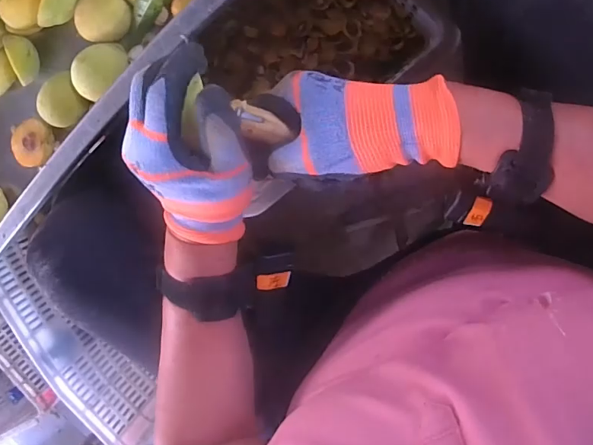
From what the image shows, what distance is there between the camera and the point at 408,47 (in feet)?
2.299

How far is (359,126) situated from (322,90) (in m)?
0.036

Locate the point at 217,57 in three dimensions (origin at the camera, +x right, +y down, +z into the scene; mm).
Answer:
(-131, -281, 753)

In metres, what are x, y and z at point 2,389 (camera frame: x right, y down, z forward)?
(-0.833, 0.512, 1.105)

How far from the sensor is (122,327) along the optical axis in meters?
0.391

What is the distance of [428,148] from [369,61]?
480 millimetres

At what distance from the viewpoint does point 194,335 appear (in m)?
0.349

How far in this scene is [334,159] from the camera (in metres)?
0.281

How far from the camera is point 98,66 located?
38.6cm

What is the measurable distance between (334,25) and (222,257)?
0.476 m

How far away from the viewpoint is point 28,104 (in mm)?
447

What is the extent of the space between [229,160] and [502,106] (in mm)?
173

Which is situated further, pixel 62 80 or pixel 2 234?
pixel 2 234

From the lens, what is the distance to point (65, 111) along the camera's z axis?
0.413 meters

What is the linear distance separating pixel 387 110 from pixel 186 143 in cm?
12.5

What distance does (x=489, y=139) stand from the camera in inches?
10.17

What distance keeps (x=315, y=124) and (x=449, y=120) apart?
0.082 m

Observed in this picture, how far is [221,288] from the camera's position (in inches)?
13.49

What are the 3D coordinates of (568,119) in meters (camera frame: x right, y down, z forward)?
(0.172, -0.059, 0.252)
